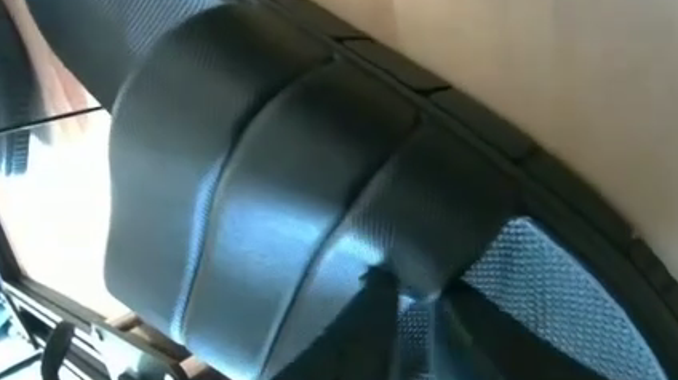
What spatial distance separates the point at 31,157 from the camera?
39.9cm

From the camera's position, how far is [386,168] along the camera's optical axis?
0.11 m

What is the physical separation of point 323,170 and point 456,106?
0.03 metres

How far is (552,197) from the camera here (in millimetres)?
102

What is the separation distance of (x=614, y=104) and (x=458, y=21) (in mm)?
38

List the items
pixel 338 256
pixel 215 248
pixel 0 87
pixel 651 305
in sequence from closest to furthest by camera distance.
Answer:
pixel 651 305
pixel 338 256
pixel 215 248
pixel 0 87

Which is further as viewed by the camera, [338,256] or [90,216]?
[90,216]

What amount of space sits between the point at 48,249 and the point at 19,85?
16.9 centimetres

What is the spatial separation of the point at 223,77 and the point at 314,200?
0.125ft

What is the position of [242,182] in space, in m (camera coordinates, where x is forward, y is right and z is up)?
(0.126, -0.023, 0.002)

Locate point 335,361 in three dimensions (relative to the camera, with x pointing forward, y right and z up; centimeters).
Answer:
(6.5, 0.0, -2.2)

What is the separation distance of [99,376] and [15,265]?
24.3 centimetres

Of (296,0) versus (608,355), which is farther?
(296,0)

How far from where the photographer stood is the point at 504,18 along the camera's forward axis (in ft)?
0.35

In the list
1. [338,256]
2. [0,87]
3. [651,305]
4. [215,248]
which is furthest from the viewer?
[0,87]

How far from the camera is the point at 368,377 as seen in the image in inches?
2.40

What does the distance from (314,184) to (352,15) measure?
49 mm

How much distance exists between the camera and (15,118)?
13.98 inches

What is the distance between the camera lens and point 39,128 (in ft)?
1.19

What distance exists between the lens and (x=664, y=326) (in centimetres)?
9.3

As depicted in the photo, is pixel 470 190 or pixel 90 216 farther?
pixel 90 216

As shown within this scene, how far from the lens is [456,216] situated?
10.3cm

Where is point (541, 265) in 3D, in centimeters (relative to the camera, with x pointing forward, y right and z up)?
(10.0, 4.1, -1.5)
